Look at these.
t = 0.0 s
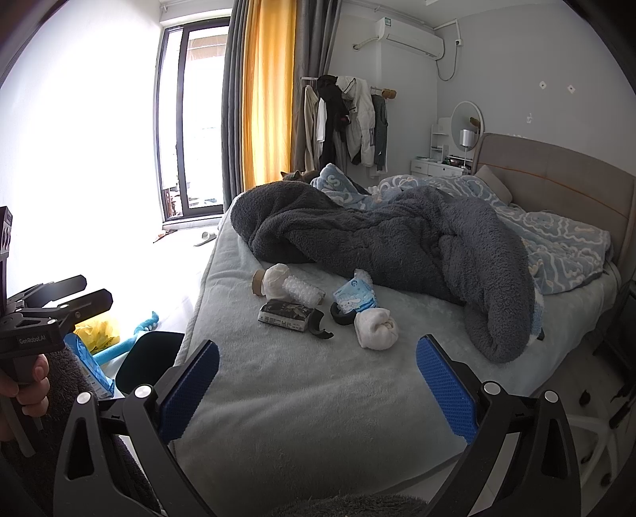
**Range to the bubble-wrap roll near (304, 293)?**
about 377 mm

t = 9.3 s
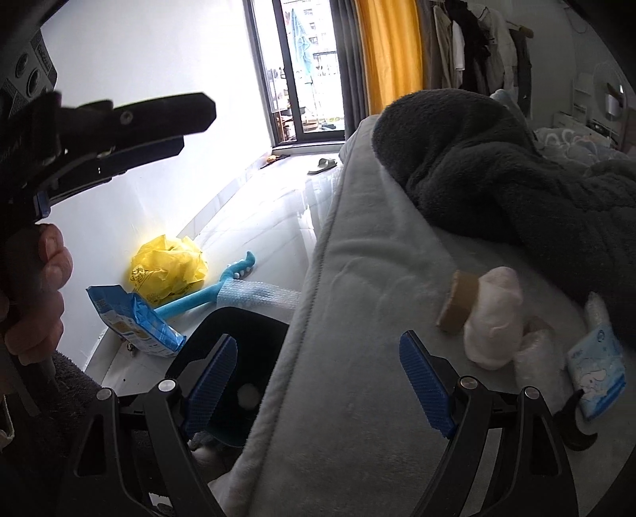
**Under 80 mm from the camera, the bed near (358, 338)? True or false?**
false

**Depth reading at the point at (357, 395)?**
about 143 mm

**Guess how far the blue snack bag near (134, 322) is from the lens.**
about 510 mm

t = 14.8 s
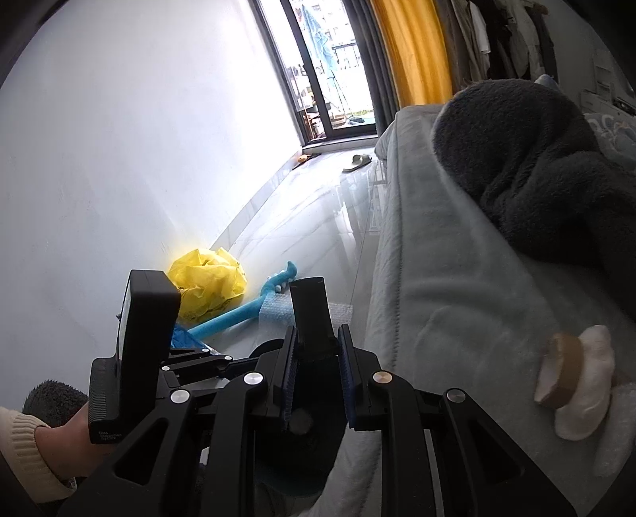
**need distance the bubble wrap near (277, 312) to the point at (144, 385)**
about 673 mm

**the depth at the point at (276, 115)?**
about 1669 mm

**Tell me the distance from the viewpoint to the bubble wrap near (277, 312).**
about 766 mm

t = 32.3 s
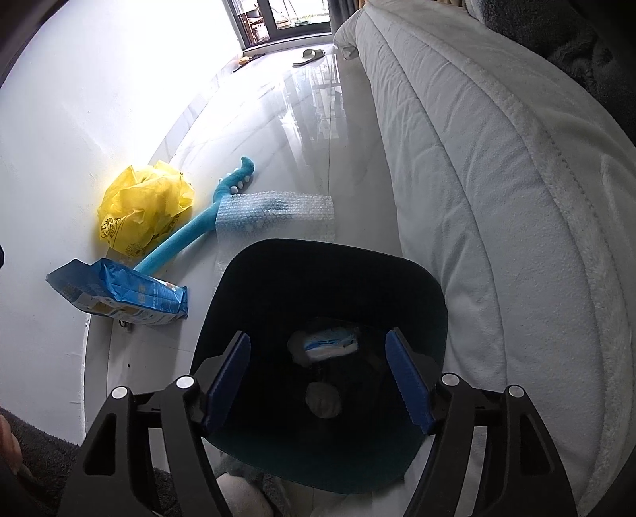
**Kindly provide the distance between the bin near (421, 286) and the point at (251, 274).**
about 170 mm

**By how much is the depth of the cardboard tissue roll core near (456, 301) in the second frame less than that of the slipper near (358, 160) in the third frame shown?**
1438 mm

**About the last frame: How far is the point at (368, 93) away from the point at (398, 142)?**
about 795 mm

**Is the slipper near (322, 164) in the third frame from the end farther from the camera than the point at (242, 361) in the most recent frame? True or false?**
true

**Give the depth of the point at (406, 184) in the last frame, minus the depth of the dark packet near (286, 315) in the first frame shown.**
-100 mm

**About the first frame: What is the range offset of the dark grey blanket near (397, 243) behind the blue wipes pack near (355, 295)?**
about 80 mm

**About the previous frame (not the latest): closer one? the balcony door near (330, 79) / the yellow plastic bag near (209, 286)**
the yellow plastic bag

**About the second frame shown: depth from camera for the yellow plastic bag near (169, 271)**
about 827 mm

